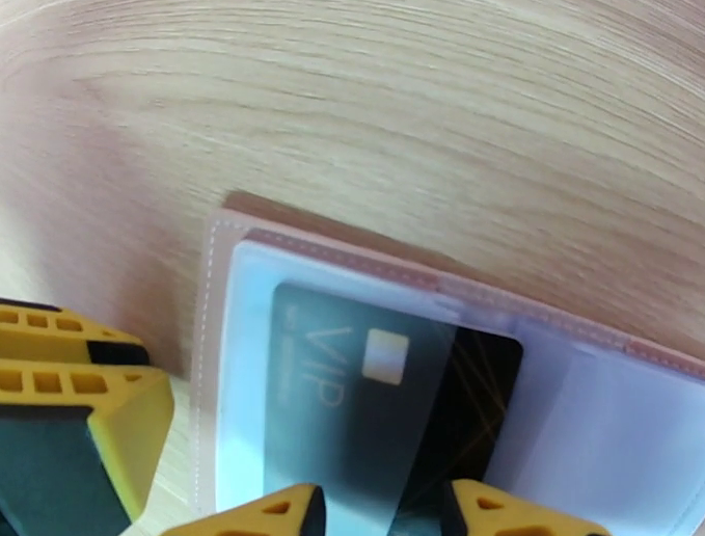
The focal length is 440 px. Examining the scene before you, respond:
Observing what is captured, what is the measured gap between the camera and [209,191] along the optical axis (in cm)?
11.0

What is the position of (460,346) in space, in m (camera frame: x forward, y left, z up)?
(0.087, -0.022, -0.016)

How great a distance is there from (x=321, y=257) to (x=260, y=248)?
1.6cm

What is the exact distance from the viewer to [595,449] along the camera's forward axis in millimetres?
82

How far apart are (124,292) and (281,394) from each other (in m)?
0.068

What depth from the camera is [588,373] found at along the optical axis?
0.265 ft

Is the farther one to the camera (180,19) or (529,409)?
(180,19)

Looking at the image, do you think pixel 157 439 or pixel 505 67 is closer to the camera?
pixel 505 67

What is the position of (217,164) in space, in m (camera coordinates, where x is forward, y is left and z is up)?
(0.108, 0.035, 0.027)

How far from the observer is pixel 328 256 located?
0.100 metres

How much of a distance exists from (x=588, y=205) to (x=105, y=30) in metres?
0.163

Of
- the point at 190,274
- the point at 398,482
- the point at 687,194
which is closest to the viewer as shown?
the point at 687,194

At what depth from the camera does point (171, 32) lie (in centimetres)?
10.8

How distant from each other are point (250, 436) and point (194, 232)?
5.8cm

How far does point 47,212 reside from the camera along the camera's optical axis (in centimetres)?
14.4

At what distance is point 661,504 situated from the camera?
0.254ft

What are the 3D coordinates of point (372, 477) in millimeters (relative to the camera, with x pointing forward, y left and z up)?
(98, -4, -51)

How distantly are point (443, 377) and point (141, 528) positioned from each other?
0.172m

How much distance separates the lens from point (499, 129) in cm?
8.2

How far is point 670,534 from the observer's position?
0.077m

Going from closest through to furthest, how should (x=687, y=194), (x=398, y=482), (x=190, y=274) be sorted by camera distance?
(x=687, y=194) < (x=398, y=482) < (x=190, y=274)

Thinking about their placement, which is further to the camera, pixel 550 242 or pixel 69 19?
pixel 69 19

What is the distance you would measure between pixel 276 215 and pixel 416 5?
2.35 inches
